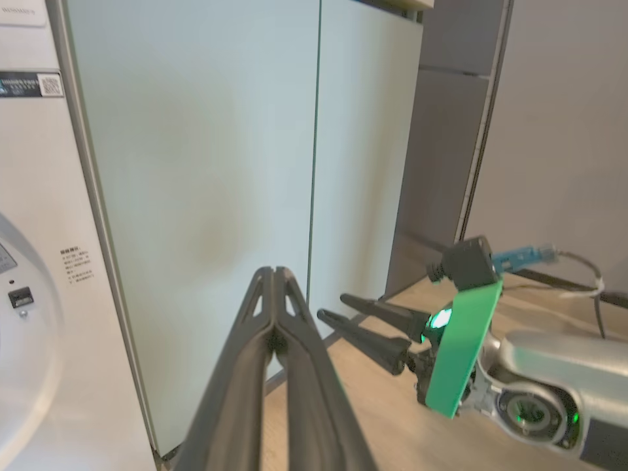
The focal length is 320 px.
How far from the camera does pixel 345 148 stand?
0.661 metres

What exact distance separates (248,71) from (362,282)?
0.619 meters

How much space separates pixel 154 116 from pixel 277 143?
0.207 metres

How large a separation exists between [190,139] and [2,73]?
19.4 cm

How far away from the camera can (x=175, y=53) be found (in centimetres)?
34.7

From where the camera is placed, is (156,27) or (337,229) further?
(337,229)

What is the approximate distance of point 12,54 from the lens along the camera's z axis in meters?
0.241

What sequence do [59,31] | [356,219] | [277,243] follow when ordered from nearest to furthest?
[59,31] < [277,243] < [356,219]

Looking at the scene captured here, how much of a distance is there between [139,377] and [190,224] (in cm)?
23.1

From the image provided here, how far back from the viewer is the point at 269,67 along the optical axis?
45.8 centimetres

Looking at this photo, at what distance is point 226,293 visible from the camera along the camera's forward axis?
0.514 m

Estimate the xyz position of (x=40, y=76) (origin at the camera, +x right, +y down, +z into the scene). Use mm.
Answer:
(-256, -150, 260)

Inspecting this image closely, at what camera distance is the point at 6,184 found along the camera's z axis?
0.852 ft

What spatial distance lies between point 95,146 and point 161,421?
16.79 inches

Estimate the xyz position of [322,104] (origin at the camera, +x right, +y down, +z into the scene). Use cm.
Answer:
(1.3, -23.3, 57.0)

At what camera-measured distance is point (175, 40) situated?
343 millimetres

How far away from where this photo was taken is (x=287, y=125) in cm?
51.8

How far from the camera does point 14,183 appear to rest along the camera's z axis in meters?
0.265

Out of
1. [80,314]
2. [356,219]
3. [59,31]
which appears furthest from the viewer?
[356,219]

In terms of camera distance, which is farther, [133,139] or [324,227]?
[324,227]

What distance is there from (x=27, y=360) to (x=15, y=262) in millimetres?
123

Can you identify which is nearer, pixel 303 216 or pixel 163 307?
pixel 163 307

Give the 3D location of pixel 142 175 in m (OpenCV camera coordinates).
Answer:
(-0.205, -0.071, 0.357)
